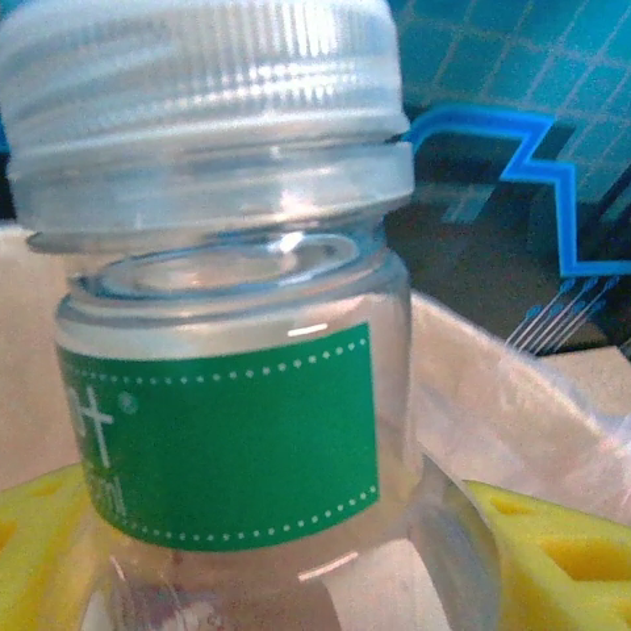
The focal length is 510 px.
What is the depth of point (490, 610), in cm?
7.4
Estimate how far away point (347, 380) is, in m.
0.067
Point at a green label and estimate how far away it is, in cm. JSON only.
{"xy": [229, 452], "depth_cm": 6.3}
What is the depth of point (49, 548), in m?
0.066
